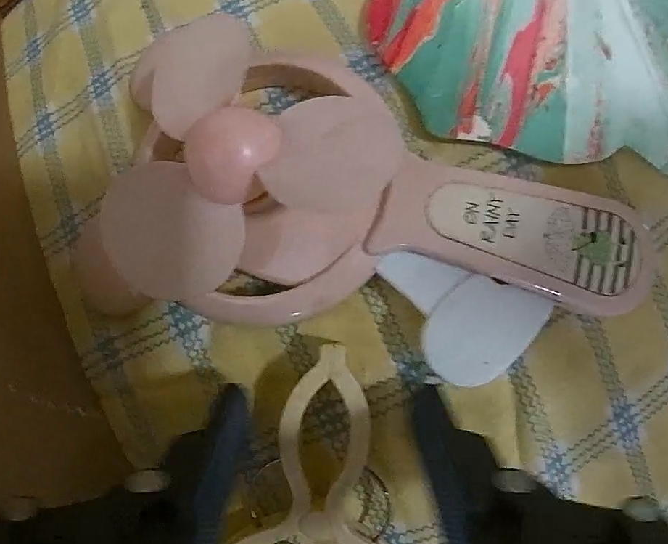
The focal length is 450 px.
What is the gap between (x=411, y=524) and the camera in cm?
11.9

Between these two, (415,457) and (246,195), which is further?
(415,457)

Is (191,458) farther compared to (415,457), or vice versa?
(415,457)

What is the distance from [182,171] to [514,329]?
93 mm

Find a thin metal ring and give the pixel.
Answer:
(376,503)

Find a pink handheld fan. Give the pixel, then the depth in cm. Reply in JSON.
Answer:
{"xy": [260, 192], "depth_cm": 10.3}

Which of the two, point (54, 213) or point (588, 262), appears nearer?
point (588, 262)

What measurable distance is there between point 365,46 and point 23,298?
139 millimetres

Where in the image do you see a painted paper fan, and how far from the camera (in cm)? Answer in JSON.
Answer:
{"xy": [537, 31], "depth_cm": 12.6}

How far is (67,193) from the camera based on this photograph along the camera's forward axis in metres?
0.140

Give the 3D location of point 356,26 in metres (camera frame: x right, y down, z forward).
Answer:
(0.008, -0.084, 0.137)

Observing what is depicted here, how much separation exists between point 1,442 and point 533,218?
14.8 centimetres

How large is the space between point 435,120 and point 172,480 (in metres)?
0.118

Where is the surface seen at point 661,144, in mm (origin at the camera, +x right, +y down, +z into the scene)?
(110, -44, 117)

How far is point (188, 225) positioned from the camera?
3.92 inches

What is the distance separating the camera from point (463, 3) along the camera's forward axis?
13.0cm

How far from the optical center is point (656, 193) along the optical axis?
0.122 metres

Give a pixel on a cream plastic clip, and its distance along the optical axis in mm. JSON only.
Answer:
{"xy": [325, 468], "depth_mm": 124}

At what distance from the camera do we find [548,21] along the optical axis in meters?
0.125

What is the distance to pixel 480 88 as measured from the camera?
0.127 metres

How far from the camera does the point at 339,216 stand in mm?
113
